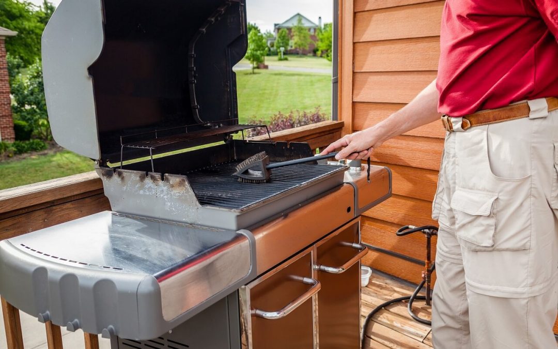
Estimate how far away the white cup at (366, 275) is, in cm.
276.6
